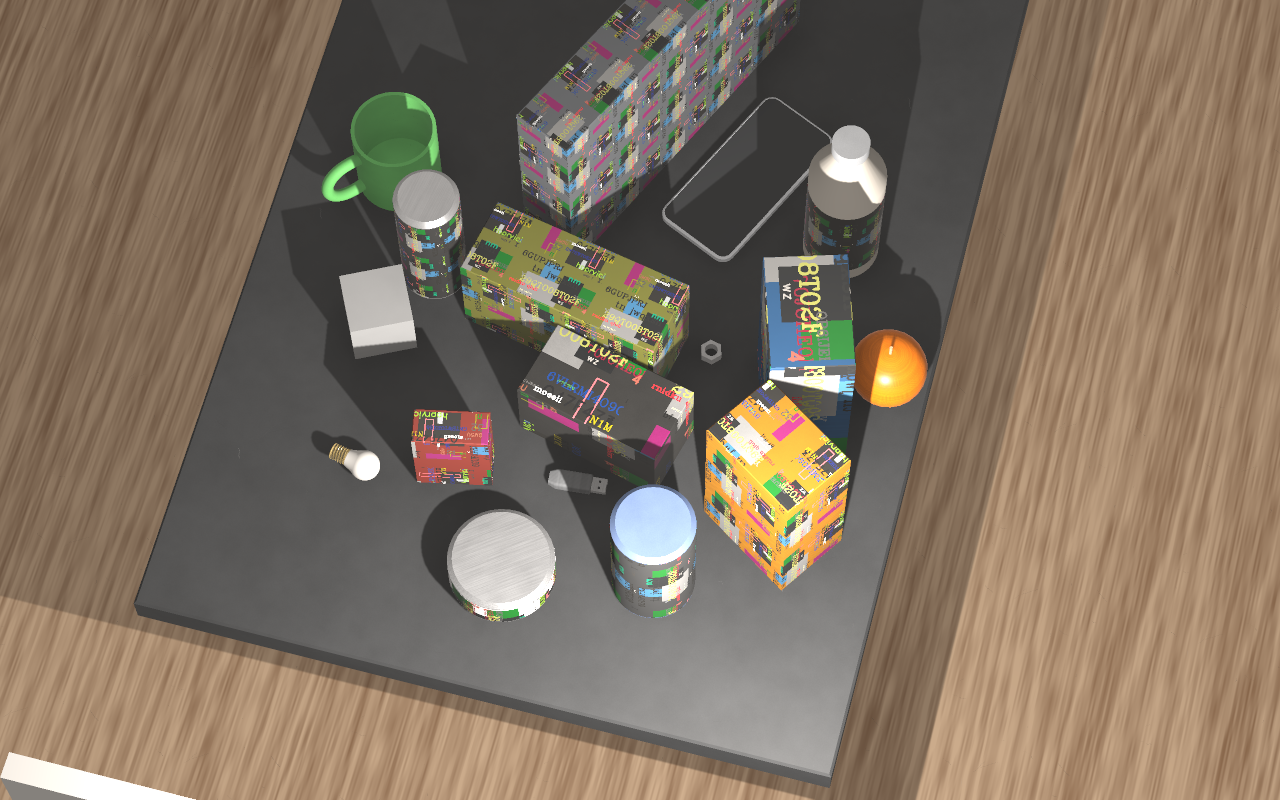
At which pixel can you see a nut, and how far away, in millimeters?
(711, 346), 2873 millimeters

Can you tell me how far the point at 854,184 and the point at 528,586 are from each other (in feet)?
1.331

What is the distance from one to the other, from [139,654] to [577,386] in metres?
0.970

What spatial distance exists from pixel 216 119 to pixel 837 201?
123.7 centimetres

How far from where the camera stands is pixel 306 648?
2.778m

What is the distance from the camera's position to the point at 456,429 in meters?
2.759

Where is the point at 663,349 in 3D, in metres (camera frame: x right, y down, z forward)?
(0.019, -0.040, 2.805)

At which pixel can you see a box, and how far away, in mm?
(571,291), 2794 mm

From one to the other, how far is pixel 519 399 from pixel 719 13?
0.348 meters

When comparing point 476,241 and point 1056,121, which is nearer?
point 476,241

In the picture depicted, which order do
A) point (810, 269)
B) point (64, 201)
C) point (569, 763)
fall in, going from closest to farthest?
point (810, 269) → point (569, 763) → point (64, 201)

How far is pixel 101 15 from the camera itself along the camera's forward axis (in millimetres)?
3903

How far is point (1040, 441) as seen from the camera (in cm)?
368.6

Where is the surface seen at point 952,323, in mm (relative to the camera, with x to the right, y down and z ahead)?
(331, -81, 3743)

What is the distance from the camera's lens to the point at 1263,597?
142.24 inches

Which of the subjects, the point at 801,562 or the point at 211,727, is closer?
the point at 801,562

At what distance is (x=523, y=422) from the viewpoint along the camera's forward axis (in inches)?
111.71

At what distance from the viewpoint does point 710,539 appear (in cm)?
280.8

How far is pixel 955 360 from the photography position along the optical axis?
3.725 metres
